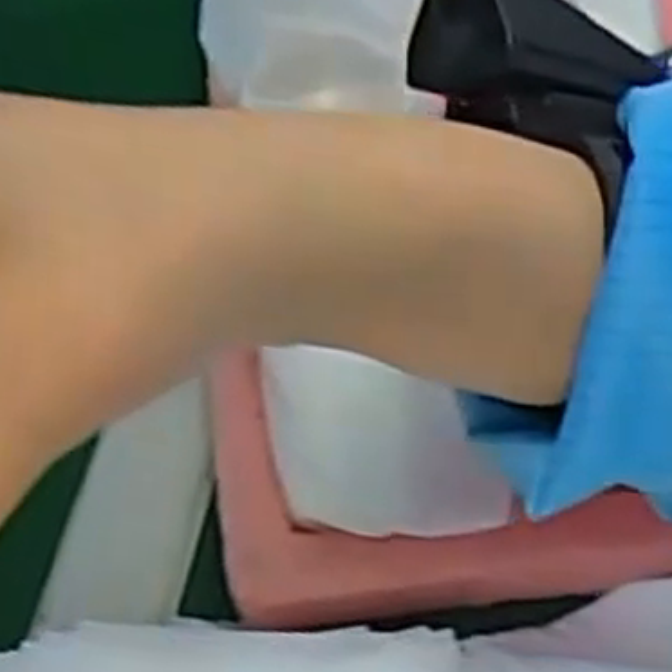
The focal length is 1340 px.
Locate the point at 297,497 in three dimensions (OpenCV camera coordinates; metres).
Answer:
(-0.011, 0.047, 0.393)

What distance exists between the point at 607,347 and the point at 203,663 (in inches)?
5.45

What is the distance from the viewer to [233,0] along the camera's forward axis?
1.369ft

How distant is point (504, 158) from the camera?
0.274m

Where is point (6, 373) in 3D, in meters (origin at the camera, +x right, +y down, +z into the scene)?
(-0.051, 0.006, 0.216)

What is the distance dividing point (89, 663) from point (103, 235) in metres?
0.163

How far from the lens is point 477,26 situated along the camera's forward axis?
0.301 metres

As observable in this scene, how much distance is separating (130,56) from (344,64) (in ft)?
0.787

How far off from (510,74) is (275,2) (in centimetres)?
13.5

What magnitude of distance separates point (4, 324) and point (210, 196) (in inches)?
1.56

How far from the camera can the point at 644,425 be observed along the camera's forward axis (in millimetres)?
286

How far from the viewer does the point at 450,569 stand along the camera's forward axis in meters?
0.381

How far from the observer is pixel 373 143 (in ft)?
0.832

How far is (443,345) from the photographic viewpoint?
0.280 meters

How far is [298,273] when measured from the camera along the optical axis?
0.241 meters

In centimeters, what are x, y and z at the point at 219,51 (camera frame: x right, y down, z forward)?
(-3.6, -9.0, 42.7)

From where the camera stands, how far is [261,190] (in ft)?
0.763
